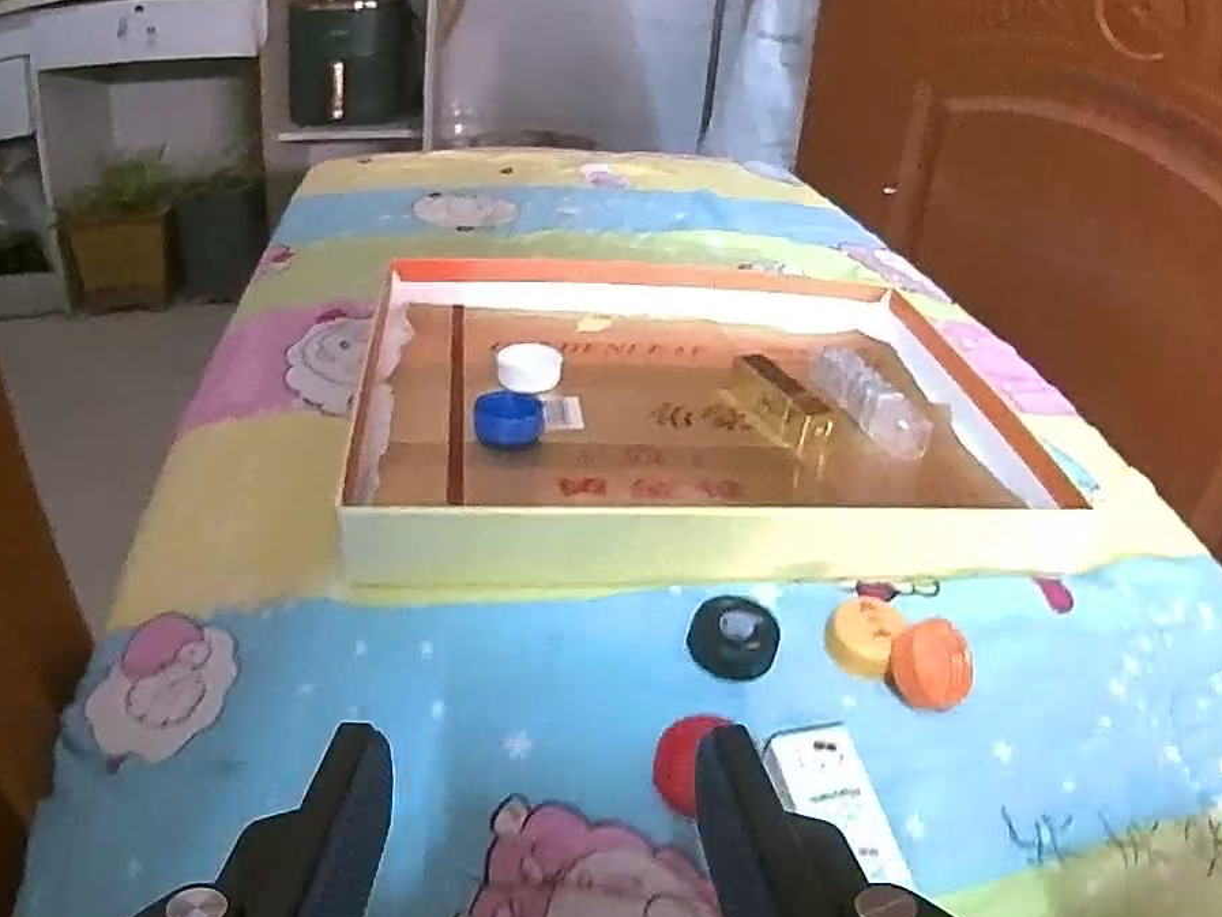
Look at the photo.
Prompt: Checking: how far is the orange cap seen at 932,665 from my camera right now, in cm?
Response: 25.5 cm

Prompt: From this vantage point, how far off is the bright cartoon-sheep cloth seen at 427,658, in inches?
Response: 10.4 in

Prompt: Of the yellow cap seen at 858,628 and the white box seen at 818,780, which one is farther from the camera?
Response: the yellow cap

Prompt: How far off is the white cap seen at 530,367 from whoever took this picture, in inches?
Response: 15.5 in

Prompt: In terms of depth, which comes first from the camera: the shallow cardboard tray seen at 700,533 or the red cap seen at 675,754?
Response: the red cap

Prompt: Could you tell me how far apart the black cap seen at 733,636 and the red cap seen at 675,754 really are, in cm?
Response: 5.2 cm

